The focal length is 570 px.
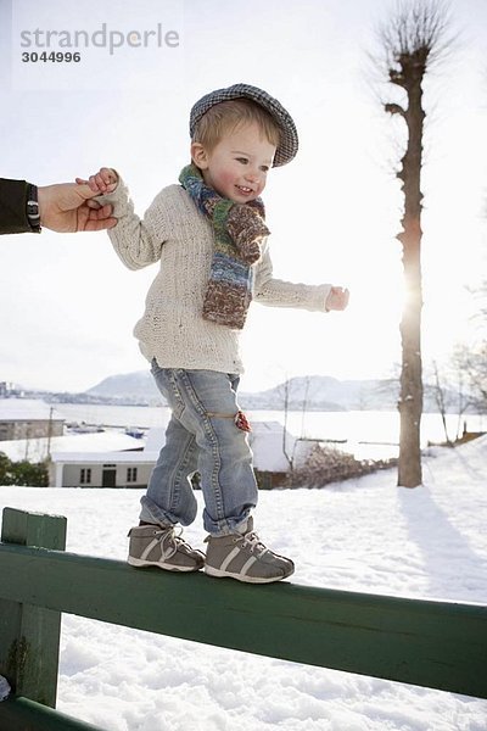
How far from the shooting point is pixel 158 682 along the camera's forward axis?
265 centimetres

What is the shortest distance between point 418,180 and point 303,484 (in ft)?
53.8

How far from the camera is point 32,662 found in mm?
1940

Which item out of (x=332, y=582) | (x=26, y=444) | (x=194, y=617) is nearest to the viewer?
(x=194, y=617)

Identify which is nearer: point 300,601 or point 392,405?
point 300,601

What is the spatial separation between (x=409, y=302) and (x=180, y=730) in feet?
25.8

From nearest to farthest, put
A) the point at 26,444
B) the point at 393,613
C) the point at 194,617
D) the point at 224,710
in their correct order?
1. the point at 393,613
2. the point at 194,617
3. the point at 224,710
4. the point at 26,444

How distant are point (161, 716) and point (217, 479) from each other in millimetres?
1348

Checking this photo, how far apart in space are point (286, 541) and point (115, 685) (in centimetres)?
288

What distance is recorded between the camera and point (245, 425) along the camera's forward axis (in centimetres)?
165

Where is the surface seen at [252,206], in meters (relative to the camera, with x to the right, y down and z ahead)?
(0.03, -0.50, 1.79)

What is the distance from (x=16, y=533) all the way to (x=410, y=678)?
1.43 m

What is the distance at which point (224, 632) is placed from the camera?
4.62ft

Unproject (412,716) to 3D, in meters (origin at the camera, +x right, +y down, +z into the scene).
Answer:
(0.70, 1.45, 2.36)

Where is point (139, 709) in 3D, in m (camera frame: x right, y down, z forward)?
(-0.44, 1.44, 2.39)

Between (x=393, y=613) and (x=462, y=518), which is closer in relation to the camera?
(x=393, y=613)

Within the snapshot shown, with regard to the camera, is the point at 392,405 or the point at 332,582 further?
the point at 392,405

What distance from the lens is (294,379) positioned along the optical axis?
30234 millimetres

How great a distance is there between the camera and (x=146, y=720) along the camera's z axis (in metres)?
2.30

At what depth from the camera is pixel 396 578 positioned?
4094mm

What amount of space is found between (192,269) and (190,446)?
0.55m

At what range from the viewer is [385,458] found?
28812 millimetres

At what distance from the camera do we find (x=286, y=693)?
2557 mm
